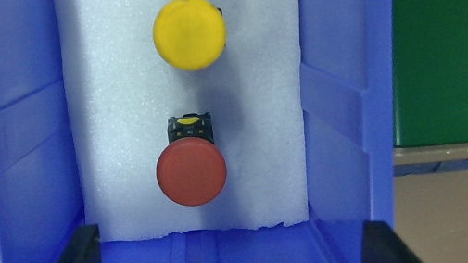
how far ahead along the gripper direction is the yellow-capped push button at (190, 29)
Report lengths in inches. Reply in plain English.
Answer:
Counting only the direction the gripper points, the yellow-capped push button at (190, 29) is ahead of the jaw tips by 2.8 inches.
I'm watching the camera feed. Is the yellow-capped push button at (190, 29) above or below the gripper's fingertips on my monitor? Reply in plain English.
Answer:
In the photo, the yellow-capped push button at (190, 29) is above the gripper's fingertips.
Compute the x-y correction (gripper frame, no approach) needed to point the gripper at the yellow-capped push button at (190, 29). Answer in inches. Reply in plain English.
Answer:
To center the yellow-capped push button at (190, 29) on the tool axis, the gripper moves 0.6 inches to the left and 3.1 inches up.
